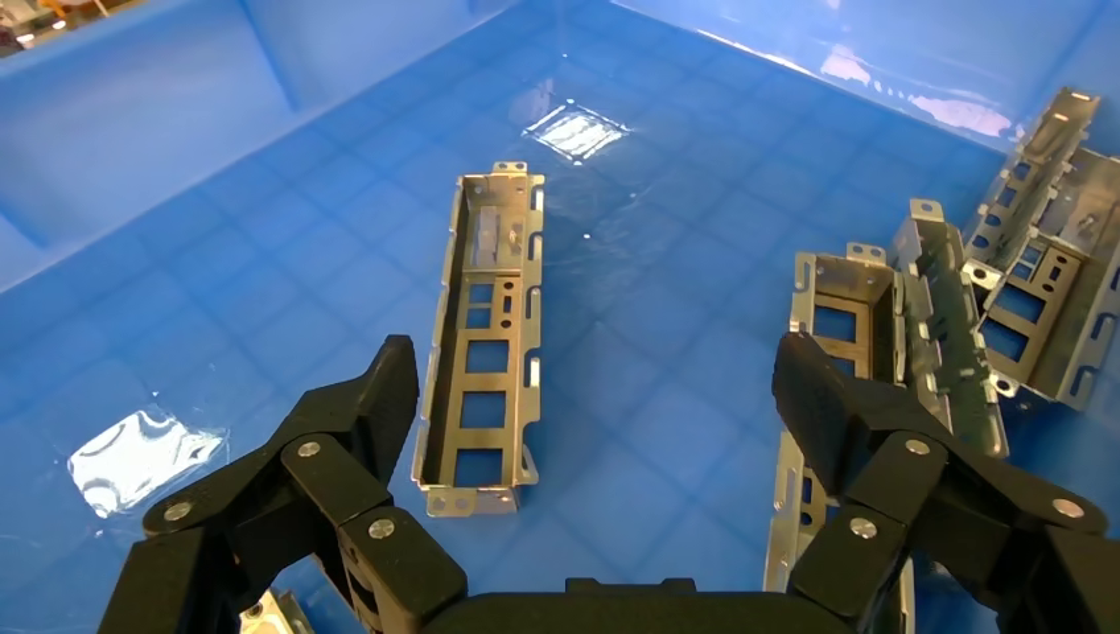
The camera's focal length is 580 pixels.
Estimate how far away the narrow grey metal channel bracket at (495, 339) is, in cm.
19.7
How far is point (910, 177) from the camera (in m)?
0.26
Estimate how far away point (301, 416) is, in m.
0.12
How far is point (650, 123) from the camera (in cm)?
28.1
